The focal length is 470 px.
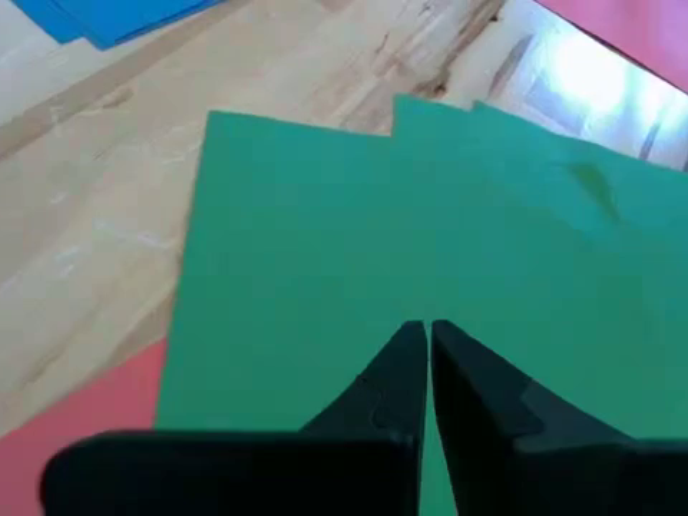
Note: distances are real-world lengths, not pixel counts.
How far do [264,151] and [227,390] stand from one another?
0.12 metres

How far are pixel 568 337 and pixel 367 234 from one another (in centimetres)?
11.0

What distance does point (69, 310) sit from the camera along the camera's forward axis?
17.5 centimetres

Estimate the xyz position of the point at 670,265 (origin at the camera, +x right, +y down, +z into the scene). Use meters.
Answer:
(0.192, 0.005, 0.260)

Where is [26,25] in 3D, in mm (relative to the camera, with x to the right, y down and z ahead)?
(-155, -114, 236)

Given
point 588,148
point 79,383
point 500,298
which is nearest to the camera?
point 79,383

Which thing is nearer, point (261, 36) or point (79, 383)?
point (79, 383)

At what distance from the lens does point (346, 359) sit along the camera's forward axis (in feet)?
0.62

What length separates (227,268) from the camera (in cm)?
19.8

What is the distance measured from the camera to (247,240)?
0.21 meters

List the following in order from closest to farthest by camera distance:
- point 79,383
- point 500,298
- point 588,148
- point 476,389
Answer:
point 476,389 < point 79,383 < point 500,298 < point 588,148

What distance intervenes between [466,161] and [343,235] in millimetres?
94

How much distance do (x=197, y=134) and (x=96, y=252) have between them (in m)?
0.07

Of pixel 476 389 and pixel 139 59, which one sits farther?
pixel 139 59

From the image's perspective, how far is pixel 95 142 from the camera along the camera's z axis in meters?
0.21

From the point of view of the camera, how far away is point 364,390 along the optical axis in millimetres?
69

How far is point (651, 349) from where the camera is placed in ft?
0.75

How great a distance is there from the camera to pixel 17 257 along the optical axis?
0.590ft

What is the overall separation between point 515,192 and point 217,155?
162mm

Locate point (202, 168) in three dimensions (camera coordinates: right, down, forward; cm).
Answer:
(-6.5, -4.1, 21.9)

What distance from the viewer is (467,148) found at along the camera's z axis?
0.27 metres

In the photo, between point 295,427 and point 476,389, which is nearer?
point 476,389

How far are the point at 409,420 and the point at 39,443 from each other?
14.5 cm
